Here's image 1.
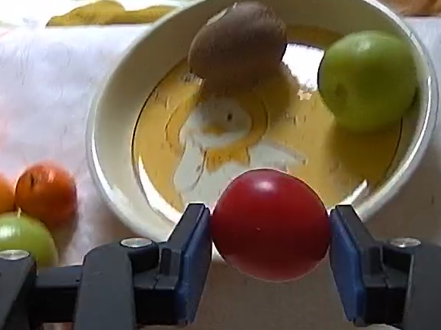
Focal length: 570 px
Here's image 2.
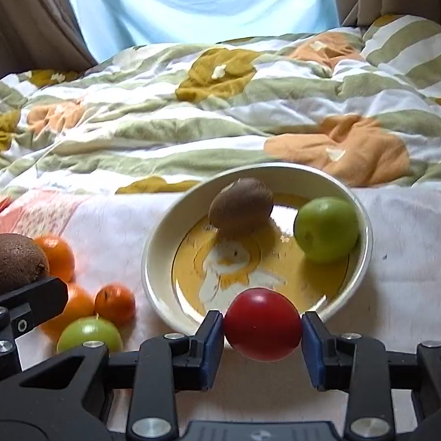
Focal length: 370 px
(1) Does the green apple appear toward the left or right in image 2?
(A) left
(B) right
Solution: B
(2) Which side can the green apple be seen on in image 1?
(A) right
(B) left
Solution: A
